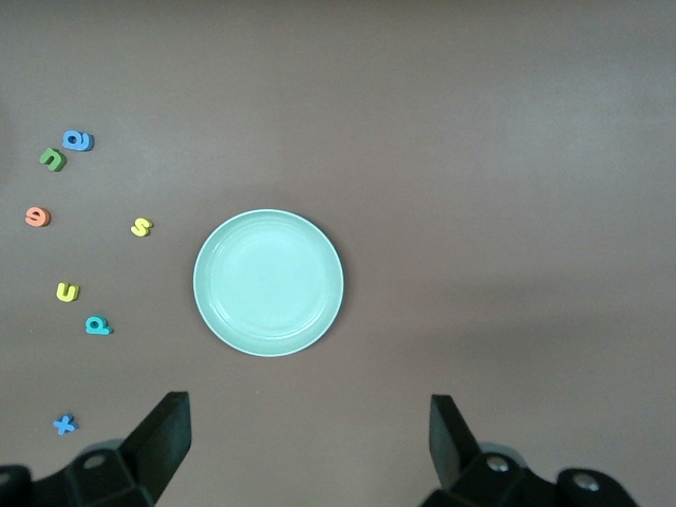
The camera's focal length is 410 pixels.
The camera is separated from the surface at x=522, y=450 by 0.605 m.
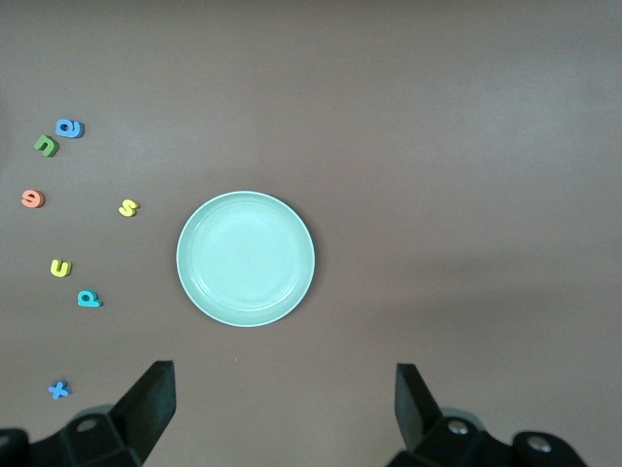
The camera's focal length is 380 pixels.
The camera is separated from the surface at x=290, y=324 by 0.581 m.
